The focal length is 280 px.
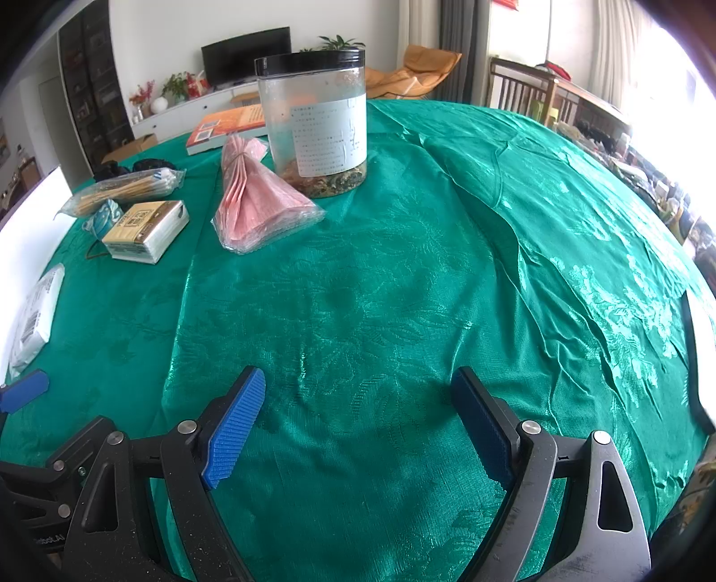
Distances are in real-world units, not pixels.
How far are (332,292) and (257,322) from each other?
4.4cm

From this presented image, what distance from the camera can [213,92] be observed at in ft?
6.25

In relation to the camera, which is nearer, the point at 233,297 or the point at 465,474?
the point at 465,474

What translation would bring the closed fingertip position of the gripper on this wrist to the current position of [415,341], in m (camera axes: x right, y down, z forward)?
(0.029, -0.014, 0.002)

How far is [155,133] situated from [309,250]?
3176 millimetres

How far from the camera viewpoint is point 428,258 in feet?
0.55

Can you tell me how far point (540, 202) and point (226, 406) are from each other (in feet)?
0.97

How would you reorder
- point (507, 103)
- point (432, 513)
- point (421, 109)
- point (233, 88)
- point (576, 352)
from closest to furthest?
1. point (432, 513)
2. point (576, 352)
3. point (421, 109)
4. point (507, 103)
5. point (233, 88)

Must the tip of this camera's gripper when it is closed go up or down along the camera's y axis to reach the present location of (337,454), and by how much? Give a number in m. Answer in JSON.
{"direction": "down", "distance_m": 0.028}

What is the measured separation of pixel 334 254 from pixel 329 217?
0.133ft

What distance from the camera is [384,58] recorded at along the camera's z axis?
200.4cm

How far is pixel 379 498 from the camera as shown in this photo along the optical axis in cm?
8.6

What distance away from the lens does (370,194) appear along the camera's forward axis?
0.21 metres

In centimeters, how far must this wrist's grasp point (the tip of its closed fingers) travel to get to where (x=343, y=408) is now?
2.2

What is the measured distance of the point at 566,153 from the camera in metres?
0.34

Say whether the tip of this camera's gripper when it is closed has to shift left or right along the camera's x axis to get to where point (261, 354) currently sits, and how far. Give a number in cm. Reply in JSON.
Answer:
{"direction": "left", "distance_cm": 4.7}

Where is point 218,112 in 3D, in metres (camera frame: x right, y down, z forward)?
(-0.249, -0.337, 0.381)

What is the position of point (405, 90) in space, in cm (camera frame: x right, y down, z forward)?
(32.9, -131.3, 139.2)

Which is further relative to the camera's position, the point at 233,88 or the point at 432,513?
the point at 233,88

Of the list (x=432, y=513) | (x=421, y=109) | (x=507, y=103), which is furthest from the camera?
(x=507, y=103)

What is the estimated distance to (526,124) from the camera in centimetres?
43.9

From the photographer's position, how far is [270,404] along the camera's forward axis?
0.370ft

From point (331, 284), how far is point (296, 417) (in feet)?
0.25

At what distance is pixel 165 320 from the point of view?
0.465ft

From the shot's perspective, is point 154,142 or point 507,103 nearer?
point 507,103

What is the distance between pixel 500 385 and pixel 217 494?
13.6cm

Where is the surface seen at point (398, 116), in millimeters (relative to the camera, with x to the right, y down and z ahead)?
(71, -288, 374)
